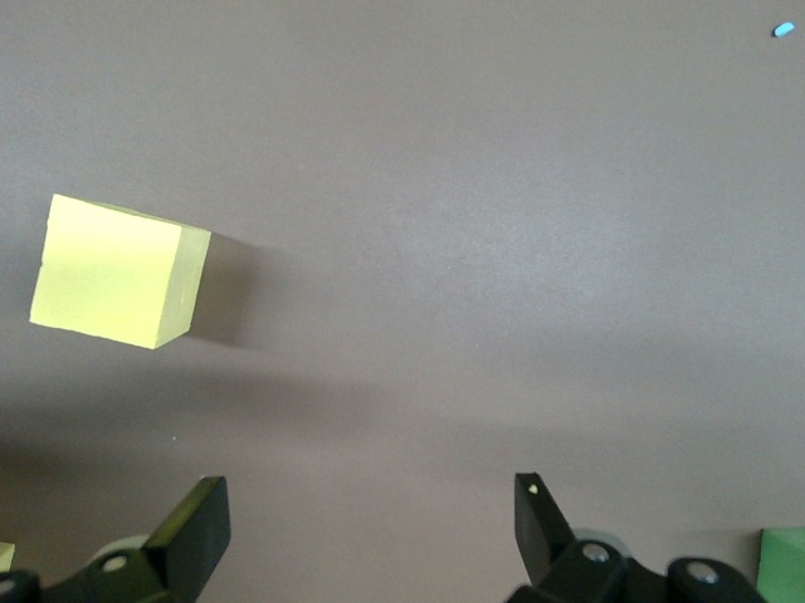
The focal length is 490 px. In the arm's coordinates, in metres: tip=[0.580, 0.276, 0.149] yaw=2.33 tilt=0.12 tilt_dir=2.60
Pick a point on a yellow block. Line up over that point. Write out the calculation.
Yellow block: at (121, 269)
Where the gripper would land: (358, 376)
Offset right in the picture ≈ -0.116 m
Offset up in the picture ≈ 0.072 m
Picture right, in the arm's axes = (cos(yaw), sin(yaw)) = (cos(2.33), sin(2.33)) = (-0.688, 0.725)
Picture up, in the arm's axes = (-sin(yaw), cos(yaw)) = (-0.725, -0.688)
Move = offset right × picture right + offset up × picture up = -0.116 × (-0.688, 0.725) + 0.072 × (-0.725, -0.688) = (0.028, -0.134) m
Target = tip + move = (0.580, 0.276) + (0.028, -0.134) = (0.608, 0.142) m
Distance to move = √(0.028² + (-0.134)²) = 0.137 m
Lined up already (within 0.02 m)? 0.137 ≥ 0.02, so no
